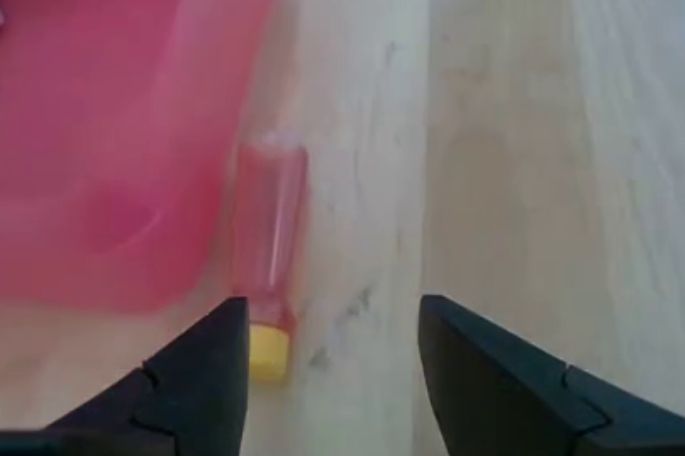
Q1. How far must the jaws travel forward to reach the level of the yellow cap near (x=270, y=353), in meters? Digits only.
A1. 0.019

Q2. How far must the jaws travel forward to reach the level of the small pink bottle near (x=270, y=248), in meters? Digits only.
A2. 0.042

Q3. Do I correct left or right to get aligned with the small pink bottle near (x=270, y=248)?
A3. left

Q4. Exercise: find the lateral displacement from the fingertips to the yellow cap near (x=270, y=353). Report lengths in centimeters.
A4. left by 1.3

